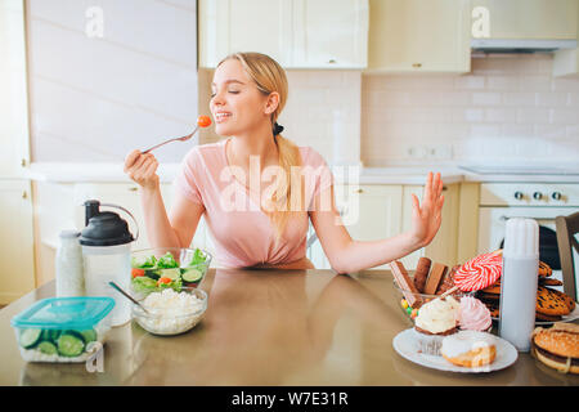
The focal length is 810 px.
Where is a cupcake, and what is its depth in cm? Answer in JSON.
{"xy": [436, 323], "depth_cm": 140.1}
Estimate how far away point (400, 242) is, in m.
1.836
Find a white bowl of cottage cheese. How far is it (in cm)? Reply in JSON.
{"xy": [171, 310], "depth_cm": 148.8}
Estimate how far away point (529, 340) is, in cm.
144.5
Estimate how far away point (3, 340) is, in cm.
146.4
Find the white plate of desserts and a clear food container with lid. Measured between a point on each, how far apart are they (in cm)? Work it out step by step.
White plate of desserts: at (441, 363), depth ~ 136.3 cm
Clear food container with lid: at (63, 328), depth ~ 134.7 cm
Difference across the image ~ 63.8 cm
Depth difference = 136.3 - 134.7 = 1.6 cm
Straight-line distance = sqrt(difference across the image**2 + depth difference**2) = sqrt(63.8**2 + 1.6**2) = 63.8 cm
